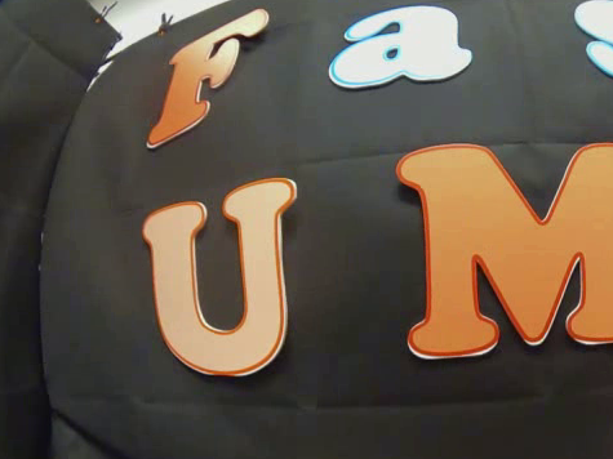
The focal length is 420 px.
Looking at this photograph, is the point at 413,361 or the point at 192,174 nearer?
the point at 413,361

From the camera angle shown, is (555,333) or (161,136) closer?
(555,333)

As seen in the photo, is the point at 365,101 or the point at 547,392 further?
the point at 365,101

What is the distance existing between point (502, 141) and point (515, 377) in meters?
0.389

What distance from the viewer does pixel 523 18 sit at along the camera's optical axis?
1.816ft

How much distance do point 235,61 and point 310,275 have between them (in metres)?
0.518

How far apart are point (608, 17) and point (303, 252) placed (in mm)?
649

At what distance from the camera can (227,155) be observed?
0.723 metres

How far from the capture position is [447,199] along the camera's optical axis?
54.3 cm

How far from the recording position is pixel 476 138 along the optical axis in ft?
1.817

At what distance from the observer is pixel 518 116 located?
1.755 feet

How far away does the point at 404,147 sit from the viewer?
59.6cm

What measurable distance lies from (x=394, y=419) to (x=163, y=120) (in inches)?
30.10

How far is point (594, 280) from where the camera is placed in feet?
1.447

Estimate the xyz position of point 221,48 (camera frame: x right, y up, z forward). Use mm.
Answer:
(-224, 436, 803)

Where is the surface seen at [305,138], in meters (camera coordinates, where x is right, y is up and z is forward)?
(-0.011, 0.166, 0.665)

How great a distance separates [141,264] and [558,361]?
0.745 meters

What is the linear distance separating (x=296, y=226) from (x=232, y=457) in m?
0.456

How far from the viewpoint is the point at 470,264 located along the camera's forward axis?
515mm

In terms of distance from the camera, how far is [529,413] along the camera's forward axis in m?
0.460

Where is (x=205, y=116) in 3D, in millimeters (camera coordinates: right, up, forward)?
(-209, 244, 756)
